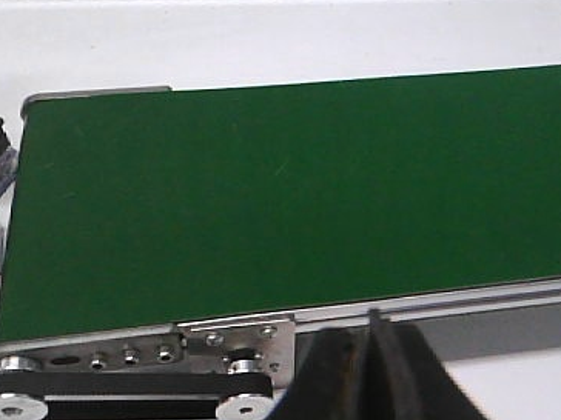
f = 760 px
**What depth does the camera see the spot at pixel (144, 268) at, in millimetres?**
Roughly 363 millimetres.

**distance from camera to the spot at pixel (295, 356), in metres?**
The camera is 0.381 metres from the spot at pixel (295, 356).

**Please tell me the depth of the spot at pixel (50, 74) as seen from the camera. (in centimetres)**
Looks like 54.7 centimetres.

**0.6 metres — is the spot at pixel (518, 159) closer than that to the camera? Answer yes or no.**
Yes

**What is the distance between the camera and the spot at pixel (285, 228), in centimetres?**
Estimated at 37.6 centimetres.

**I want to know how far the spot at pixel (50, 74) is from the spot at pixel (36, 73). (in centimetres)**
Just about 1.0 centimetres.

